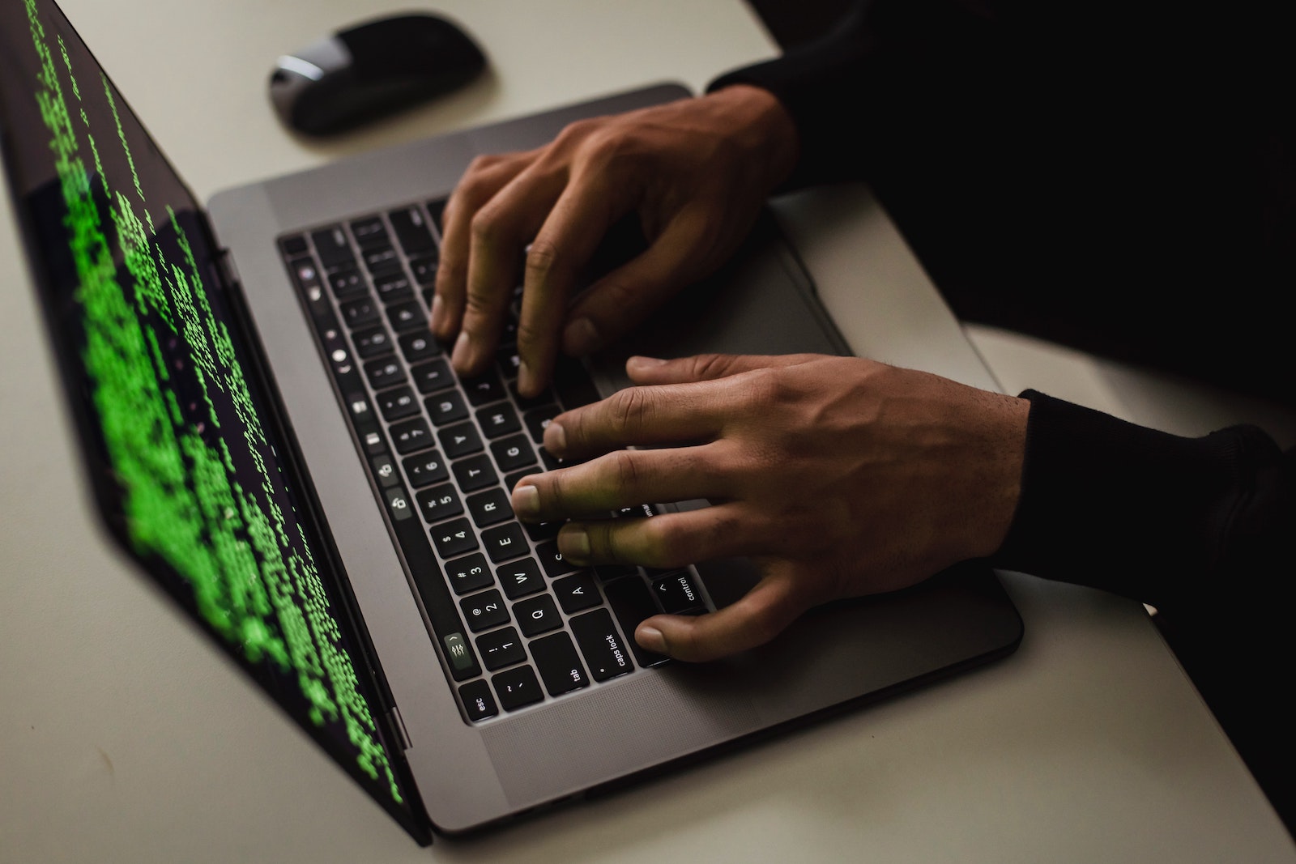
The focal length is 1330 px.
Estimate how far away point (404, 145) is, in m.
0.715
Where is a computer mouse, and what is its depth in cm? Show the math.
Position in the image: (371, 71)
Opposite edges: (272, 100), (475, 43)
Size in pixels = sqrt((475 - 272)^2 + (100 - 43)^2) = 211 px
Actual size ≈ 11.5 cm
Depth = focal length * actual size / size in pixels = 1330 * 11.5 / 211 = 72.5 cm
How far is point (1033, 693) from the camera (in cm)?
56.8
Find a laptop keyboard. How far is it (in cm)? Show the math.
Position in the image: (470, 474)
Opposite edges: (334, 226), (582, 688)
Size in pixels = sqrt((582 - 334)^2 + (688 - 226)^2) = 524 px
Actual size ≈ 23.8 cm
Depth = focal length * actual size / size in pixels = 1330 * 23.8 / 524 = 60.4 cm
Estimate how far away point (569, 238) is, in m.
0.645
